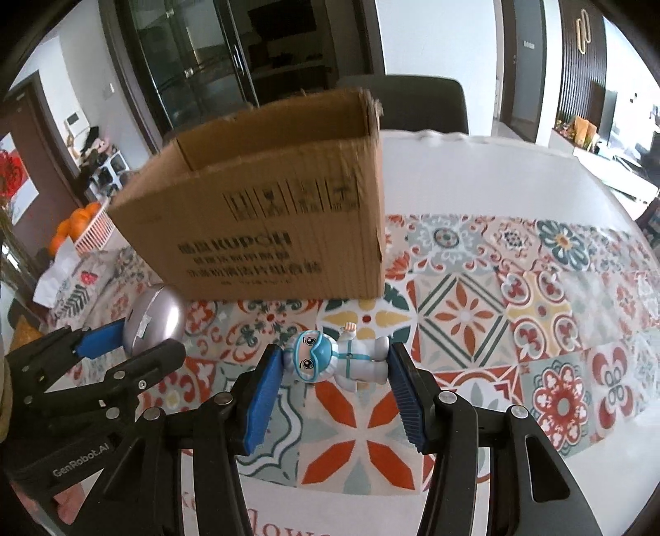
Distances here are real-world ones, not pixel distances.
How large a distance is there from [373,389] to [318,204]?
0.140 meters

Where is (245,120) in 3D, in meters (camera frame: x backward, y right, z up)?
(-0.220, -0.095, 0.175)

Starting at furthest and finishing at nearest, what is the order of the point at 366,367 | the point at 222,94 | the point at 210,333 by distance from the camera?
the point at 222,94 → the point at 210,333 → the point at 366,367

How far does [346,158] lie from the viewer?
11.7 cm

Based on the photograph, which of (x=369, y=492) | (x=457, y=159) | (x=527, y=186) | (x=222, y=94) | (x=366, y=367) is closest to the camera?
(x=366, y=367)

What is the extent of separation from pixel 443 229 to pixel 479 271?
70 mm

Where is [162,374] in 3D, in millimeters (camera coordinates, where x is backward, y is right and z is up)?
(-111, -95, -50)

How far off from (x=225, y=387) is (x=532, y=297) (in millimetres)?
312

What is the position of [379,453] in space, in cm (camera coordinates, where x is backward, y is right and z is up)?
(-15.4, 3.3, -12.3)

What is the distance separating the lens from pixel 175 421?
0.064 m

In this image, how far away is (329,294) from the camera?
227mm

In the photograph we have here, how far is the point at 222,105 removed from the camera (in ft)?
3.795

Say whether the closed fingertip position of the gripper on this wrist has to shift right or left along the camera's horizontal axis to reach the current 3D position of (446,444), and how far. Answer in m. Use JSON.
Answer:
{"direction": "right", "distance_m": 0.030}

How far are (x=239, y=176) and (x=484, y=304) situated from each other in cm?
22.5

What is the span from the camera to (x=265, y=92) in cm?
244.7

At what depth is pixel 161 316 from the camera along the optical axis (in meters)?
0.124

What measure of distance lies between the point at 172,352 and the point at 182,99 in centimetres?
178.3

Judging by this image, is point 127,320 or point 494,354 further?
point 494,354

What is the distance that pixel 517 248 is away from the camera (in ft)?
0.784

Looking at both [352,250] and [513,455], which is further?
[352,250]

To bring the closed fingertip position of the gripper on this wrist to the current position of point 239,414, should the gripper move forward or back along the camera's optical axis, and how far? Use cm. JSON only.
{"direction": "back", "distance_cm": 5.8}

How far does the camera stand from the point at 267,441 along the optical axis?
16.9 cm

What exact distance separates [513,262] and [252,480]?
1.079 ft

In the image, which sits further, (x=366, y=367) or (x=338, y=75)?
(x=338, y=75)

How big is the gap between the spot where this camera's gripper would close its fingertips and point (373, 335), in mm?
89

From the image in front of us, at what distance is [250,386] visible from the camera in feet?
0.279

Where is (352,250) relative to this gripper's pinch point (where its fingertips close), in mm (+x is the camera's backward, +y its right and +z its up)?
(-46, 12, 60)
